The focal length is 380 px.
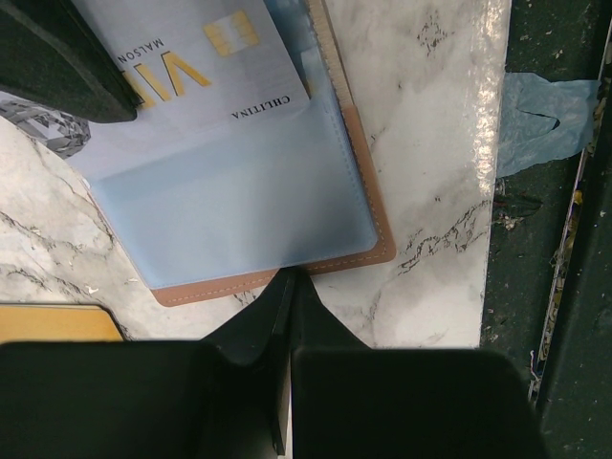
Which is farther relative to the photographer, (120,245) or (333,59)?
(120,245)

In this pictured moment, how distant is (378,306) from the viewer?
0.509ft

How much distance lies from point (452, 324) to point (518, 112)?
85 millimetres

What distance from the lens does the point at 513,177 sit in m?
0.133

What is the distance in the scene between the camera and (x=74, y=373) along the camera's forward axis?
0.032 meters

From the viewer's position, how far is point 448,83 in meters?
0.103

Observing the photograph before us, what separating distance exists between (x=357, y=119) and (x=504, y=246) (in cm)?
8.6

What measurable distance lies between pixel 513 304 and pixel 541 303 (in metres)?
0.012

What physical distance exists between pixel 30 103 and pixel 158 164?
0.123 ft

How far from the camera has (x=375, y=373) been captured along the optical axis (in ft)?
0.105

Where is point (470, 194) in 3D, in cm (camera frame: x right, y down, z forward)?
(5.3, -1.3, 12.1)

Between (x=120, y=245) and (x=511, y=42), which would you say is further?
(x=120, y=245)

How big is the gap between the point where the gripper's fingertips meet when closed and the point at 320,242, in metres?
0.028

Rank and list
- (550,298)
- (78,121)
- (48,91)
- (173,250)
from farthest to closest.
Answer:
(550,298)
(173,250)
(78,121)
(48,91)

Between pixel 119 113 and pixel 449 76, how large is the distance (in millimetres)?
91

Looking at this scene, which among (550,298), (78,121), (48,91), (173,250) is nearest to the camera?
(48,91)

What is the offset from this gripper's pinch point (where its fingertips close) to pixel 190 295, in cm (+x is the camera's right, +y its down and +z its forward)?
(-4.5, 0.8, 1.4)

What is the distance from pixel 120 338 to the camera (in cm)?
19.1

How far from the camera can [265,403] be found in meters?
0.061

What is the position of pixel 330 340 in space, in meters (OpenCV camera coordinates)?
(0.005, 0.023, 0.080)

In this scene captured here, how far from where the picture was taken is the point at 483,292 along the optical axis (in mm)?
143

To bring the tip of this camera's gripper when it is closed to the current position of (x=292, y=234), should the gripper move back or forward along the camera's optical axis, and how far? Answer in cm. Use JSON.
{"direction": "back", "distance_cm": 2.1}

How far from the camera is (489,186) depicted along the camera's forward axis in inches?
4.66

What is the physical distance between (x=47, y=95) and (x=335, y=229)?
3.44 inches

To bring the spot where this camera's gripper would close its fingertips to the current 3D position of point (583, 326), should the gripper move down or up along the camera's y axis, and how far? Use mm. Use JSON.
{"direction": "down", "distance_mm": 18}

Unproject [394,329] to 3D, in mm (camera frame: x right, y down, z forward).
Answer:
(37, 41, 161)
